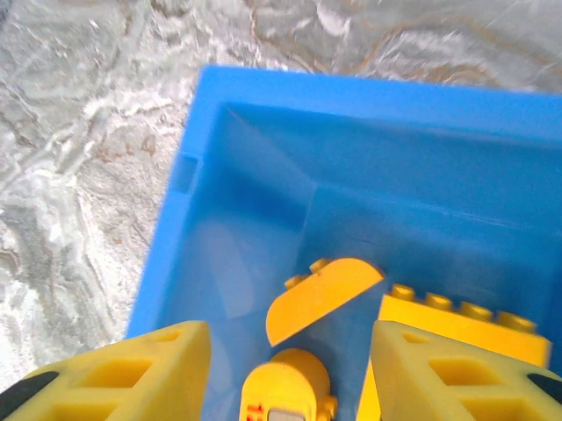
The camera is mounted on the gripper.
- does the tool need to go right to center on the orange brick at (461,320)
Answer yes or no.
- Yes.
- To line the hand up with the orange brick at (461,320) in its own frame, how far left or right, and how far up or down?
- 2.8 in to the right and 1.2 in down.
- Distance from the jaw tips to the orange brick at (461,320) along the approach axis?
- 1.6 in.
